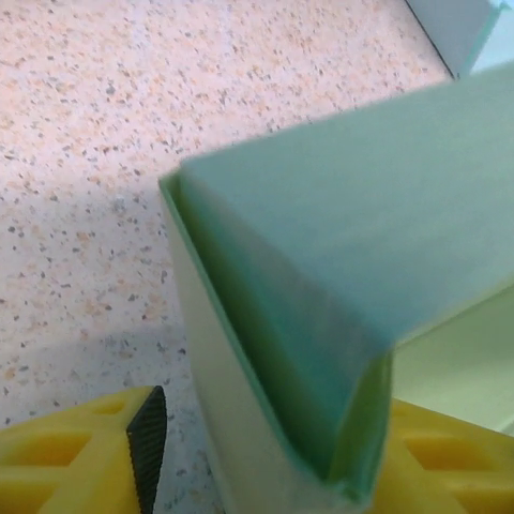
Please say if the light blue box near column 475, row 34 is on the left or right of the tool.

Right.

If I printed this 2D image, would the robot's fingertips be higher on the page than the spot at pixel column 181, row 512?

Yes.

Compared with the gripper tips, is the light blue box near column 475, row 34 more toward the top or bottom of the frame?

Top.

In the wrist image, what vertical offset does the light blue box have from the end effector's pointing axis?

7.8 cm up.

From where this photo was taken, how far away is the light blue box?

~21.9 cm.

